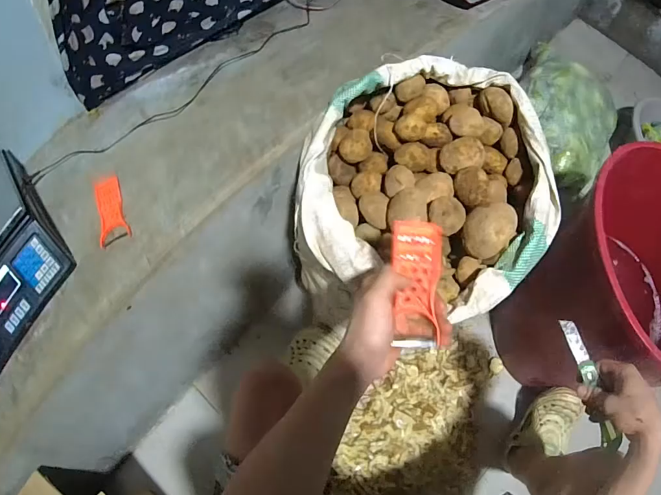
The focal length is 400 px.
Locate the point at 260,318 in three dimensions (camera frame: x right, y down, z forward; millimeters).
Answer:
(-171, 169, 942)

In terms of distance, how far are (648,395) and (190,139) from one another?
752mm

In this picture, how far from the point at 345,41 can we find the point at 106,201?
1.776 feet

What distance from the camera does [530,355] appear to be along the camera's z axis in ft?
2.716

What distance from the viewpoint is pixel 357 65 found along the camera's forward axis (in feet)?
2.248

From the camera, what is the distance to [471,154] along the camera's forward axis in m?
0.537

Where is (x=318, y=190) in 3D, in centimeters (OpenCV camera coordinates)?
(-1.5, -6.8, 48.1)

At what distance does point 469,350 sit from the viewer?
35.80 inches

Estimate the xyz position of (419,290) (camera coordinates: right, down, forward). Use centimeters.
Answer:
(9.0, 4.4, 39.4)

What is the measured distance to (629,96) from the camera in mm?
1257

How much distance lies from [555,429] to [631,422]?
0.489 meters

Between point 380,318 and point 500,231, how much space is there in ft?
0.755

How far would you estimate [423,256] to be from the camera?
0.399 m

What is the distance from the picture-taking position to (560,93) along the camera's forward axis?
0.949m

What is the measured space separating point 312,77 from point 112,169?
0.394 metres

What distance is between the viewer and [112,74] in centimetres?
65.8

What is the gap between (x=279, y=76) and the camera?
0.686 meters

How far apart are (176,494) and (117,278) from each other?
59.2 centimetres
